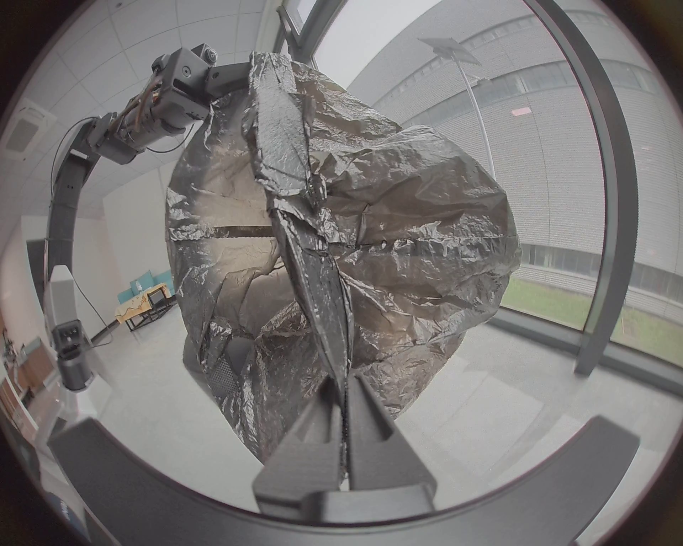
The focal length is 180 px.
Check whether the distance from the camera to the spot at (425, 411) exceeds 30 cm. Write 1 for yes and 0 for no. 1
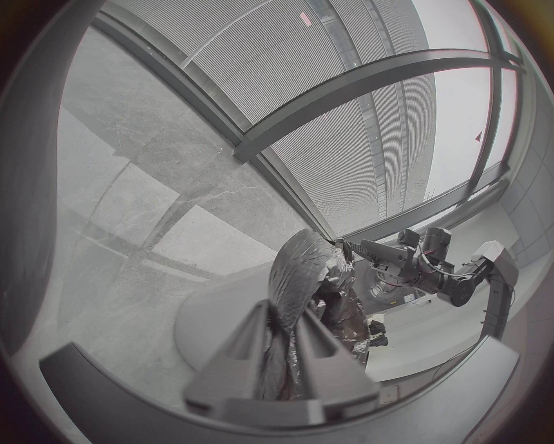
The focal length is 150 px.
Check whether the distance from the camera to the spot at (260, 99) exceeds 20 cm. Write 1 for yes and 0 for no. 1
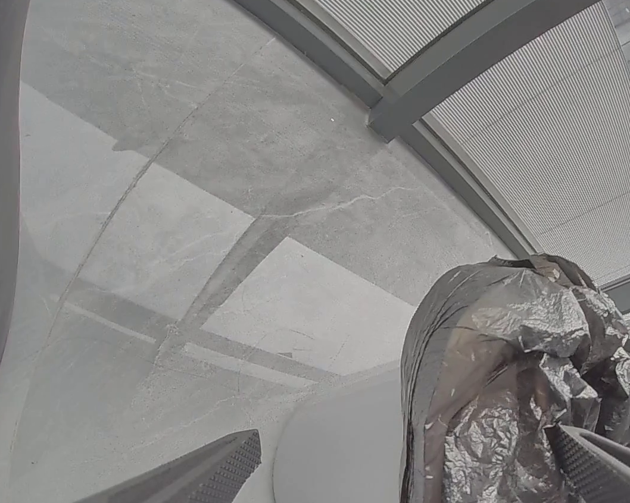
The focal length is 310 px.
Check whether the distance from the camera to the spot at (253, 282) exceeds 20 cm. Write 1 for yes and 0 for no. 1
